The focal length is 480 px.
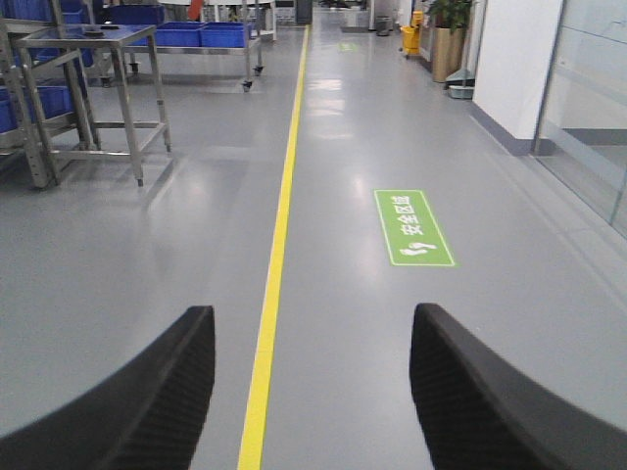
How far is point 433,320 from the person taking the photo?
10.7 cm

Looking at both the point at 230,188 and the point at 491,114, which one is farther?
the point at 491,114

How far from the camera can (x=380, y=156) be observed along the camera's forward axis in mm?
3225

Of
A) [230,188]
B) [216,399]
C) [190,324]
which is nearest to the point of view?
[190,324]

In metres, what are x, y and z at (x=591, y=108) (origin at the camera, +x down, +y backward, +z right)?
(-0.604, -2.632, 1.494)

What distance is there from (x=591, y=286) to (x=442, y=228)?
0.668 metres

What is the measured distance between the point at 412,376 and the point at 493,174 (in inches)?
120.38

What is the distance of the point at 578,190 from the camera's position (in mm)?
2719

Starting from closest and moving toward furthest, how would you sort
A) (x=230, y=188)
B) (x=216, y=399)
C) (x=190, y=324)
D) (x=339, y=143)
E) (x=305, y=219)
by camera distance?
(x=190, y=324), (x=216, y=399), (x=305, y=219), (x=230, y=188), (x=339, y=143)

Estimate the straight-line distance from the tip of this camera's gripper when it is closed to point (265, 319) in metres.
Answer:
1.652

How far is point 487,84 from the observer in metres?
3.744

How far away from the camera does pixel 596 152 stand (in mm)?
2570

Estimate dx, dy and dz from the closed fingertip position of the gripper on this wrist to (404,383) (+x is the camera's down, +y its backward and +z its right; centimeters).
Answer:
(47.0, -136.5, 27.5)

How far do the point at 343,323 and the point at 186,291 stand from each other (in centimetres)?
62.4

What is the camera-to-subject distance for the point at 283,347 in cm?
161.2

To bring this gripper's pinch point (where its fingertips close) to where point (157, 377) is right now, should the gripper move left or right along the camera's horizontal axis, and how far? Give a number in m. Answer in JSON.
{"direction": "left", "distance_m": 0.027}

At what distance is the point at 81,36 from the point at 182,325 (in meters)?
2.866

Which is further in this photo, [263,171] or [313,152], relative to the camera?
[313,152]

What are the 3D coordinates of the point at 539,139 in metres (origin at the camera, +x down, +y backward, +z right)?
(-0.526, -3.184, 1.471)

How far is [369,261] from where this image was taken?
2.080 meters

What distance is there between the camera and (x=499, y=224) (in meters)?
2.395

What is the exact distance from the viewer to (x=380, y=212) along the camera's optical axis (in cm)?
249.0

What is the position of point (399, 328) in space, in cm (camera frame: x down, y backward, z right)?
(38.2, -170.4, 30.0)

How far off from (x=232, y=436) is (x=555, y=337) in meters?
1.126

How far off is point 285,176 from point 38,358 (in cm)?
167.5

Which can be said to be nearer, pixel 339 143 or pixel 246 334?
pixel 246 334

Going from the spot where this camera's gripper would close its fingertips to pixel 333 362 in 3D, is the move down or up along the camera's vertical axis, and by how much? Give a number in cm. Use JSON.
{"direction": "down", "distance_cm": 42.8}
